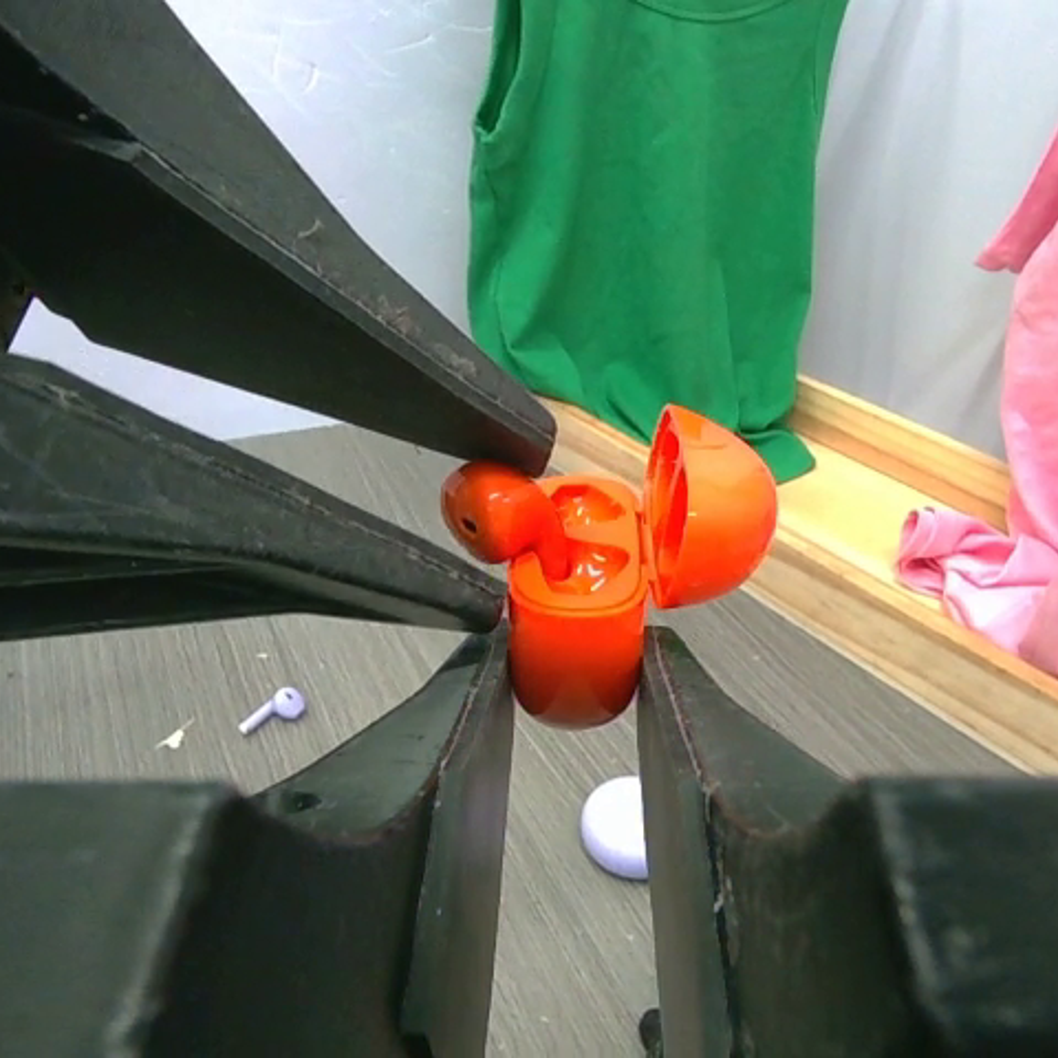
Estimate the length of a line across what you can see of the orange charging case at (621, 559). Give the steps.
True span ≈ 4.0 cm
Edges: (510, 604), (774, 499)
Span in pixels = √((774 − 510)² + (604 − 499)²) = 284 px
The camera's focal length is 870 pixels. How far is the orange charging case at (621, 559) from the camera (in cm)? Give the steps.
Distance from the camera = focal length × true span / span in pixels = 870 × 4.0 / 284 = 12.3 cm
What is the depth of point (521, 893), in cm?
36.7
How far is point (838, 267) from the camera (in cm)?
81.2
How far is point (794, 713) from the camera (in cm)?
47.4
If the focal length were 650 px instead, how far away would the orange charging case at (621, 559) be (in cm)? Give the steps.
Distance from the camera = focal length × true span / span in pixels = 650 × 4.0 / 284 = 9.2 cm
